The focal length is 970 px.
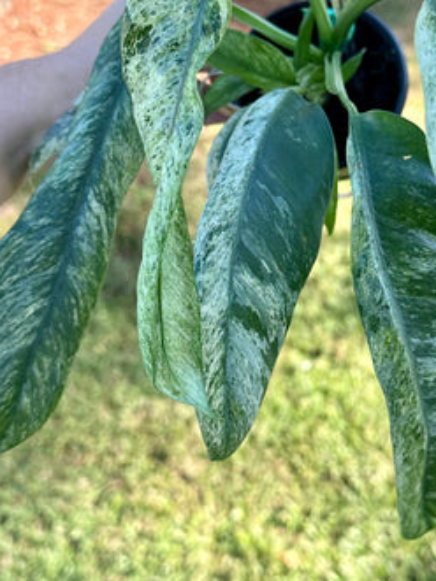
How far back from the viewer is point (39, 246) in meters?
0.80

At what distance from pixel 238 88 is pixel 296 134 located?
0.84ft

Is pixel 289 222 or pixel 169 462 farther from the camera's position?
pixel 169 462

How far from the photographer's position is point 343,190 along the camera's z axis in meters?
2.31

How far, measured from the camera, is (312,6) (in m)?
0.85

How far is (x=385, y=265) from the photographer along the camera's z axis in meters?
0.65

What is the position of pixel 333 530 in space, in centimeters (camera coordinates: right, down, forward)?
(21, 43, 179)

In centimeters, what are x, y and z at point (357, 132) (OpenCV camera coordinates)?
(10, -12, 70)

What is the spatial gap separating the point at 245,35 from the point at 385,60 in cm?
31

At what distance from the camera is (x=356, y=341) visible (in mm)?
2286

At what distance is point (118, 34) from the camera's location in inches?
32.7

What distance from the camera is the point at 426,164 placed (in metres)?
0.68

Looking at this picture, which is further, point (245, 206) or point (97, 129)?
point (97, 129)

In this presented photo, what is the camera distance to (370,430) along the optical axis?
2.01 metres

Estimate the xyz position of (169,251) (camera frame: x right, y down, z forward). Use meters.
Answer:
(-0.03, -0.02, 0.55)

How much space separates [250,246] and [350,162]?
9 cm

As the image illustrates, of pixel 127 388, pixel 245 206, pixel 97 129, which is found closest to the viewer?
pixel 245 206

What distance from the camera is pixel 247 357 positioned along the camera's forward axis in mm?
659

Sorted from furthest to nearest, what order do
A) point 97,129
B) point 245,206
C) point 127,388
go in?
point 127,388, point 97,129, point 245,206

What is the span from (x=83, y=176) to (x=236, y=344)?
8.9 inches

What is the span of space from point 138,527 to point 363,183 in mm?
1288

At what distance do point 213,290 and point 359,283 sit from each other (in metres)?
0.10

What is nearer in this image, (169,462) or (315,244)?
(315,244)
